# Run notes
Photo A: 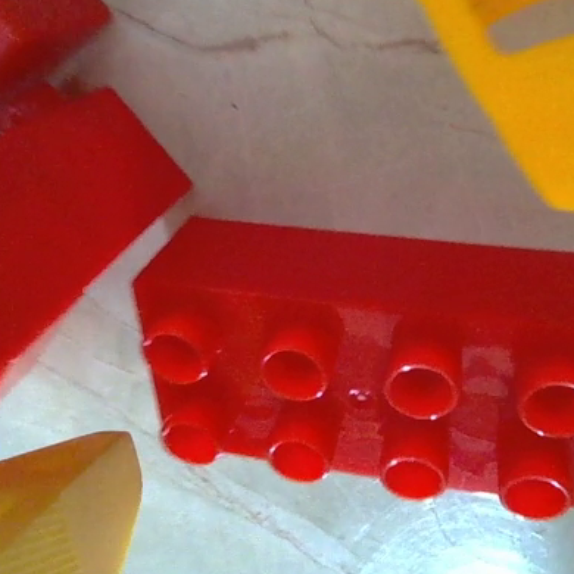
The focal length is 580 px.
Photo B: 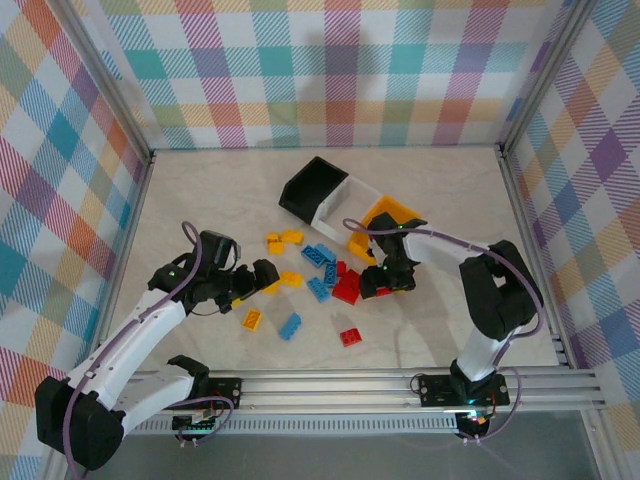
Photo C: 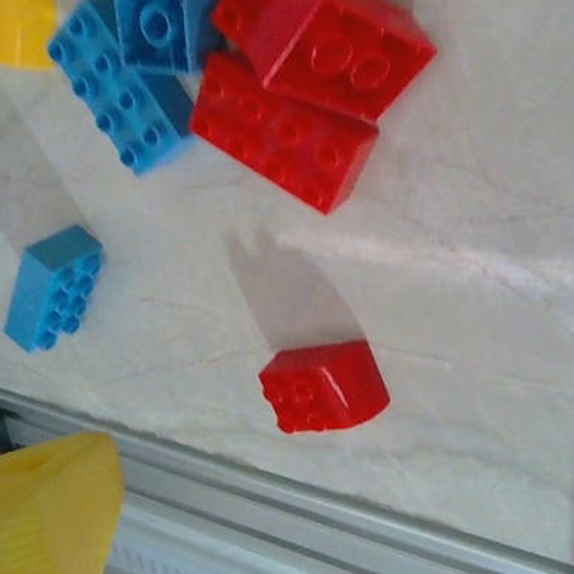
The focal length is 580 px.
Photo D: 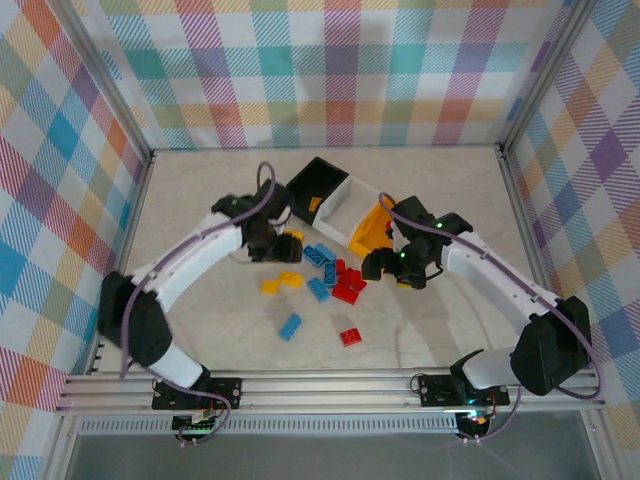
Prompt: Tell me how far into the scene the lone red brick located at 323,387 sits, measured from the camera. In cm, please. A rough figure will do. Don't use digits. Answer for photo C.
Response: twenty-four centimetres

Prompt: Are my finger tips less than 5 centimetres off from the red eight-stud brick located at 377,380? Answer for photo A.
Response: yes

